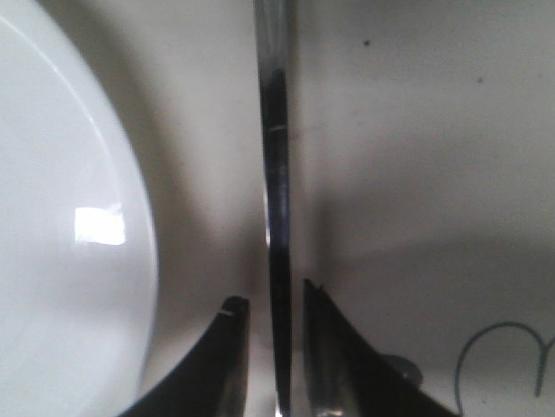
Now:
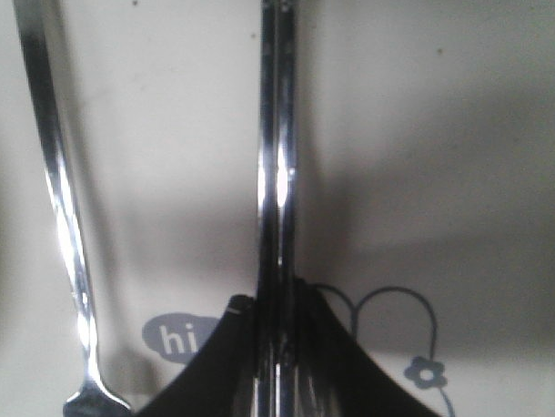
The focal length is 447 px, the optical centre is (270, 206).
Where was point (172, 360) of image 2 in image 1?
hidden
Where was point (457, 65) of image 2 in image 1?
out of view
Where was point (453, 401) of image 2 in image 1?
out of view
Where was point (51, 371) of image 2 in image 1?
hidden
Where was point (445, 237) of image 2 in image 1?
out of view
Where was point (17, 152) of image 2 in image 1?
[214, 177]
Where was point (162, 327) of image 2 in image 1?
hidden
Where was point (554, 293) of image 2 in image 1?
out of view
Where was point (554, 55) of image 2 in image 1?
out of view
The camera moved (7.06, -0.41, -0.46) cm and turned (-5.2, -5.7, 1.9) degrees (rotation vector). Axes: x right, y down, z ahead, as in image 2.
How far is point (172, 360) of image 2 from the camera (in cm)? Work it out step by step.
Same point in image 1: hidden, so can't triangulate
Estimated depth ≈ 14.6 cm
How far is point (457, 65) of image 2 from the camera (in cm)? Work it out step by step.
Same point in image 1: out of view, so can't triangulate
Estimated depth ≈ 11.0 cm
